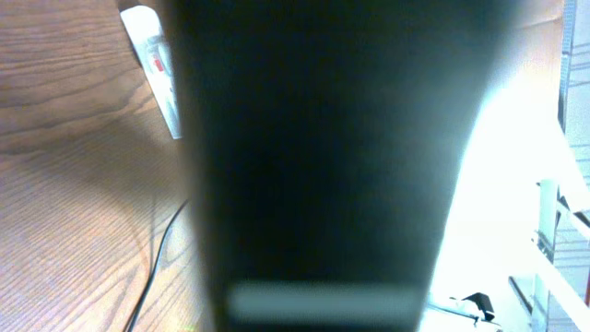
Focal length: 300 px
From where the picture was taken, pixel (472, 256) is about 387.8 cm away.
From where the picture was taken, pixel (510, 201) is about 348.1 cm away.
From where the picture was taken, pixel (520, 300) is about 398.6 cm away.
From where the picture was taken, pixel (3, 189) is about 27.0 cm away.
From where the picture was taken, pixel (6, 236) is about 26.8 cm away.
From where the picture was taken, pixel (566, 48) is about 268.7 cm away.
